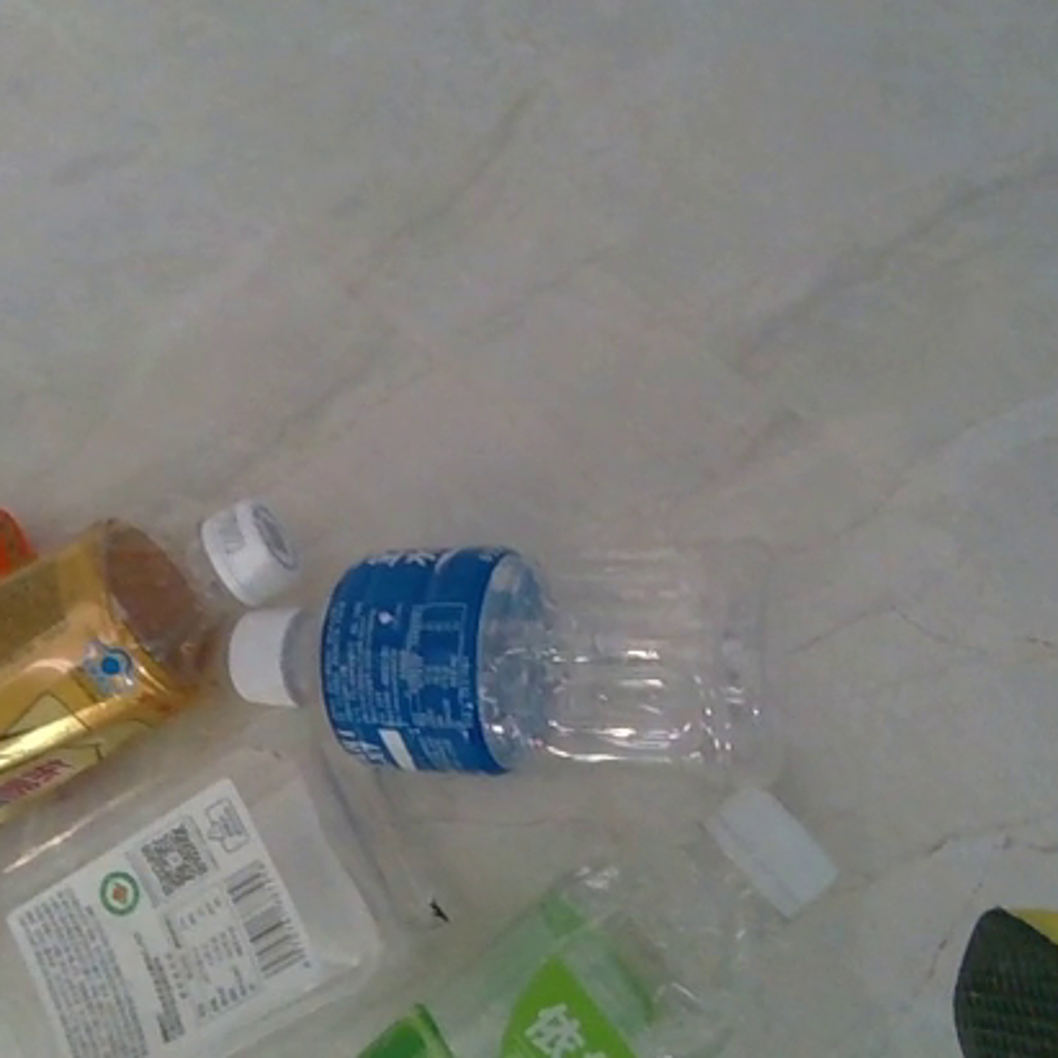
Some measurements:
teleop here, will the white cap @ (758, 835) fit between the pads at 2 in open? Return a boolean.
True

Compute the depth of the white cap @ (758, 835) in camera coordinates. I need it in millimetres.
~255 mm.

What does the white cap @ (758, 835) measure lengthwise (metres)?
~0.031 m.

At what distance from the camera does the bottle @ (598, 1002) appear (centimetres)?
~24.3 cm.

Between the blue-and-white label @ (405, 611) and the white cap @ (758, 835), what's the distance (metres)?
~0.107 m.

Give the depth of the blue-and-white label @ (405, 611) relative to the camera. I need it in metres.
~0.270 m.

